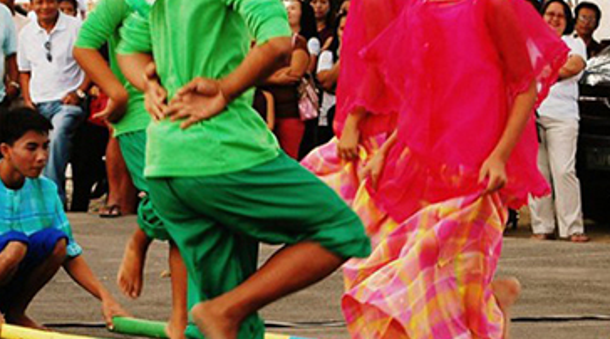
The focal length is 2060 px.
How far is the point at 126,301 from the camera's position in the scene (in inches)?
443

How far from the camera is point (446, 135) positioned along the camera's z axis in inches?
272

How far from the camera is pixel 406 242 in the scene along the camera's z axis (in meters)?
6.96

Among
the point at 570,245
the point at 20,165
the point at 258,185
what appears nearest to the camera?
the point at 258,185

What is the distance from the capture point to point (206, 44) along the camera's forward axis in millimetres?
6034

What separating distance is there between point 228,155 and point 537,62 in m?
1.41

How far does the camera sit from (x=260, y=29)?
19.2ft

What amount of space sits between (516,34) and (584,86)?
28.0 feet

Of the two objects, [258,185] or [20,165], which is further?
[20,165]

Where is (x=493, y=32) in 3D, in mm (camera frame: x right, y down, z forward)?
(628, -455, 6867)

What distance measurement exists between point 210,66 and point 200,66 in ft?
0.10

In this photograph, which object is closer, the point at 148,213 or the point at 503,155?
the point at 503,155

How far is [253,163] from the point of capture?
5.96 metres

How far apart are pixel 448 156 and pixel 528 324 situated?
340 cm

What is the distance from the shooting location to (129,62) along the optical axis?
6.70 meters

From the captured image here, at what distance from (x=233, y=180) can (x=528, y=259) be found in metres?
7.75

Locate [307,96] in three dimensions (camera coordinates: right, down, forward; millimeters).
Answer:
(21, -616, 17422)

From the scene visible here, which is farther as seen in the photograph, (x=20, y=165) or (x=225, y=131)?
(x=20, y=165)

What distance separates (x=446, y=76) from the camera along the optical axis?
6929mm

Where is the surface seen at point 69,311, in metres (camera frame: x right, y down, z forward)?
(-1.23, 0.74, 10.79)

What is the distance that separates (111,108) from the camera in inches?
326

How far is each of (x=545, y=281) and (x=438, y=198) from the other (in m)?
5.35

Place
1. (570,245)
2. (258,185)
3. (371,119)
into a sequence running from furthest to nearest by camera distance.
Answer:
1. (570,245)
2. (371,119)
3. (258,185)
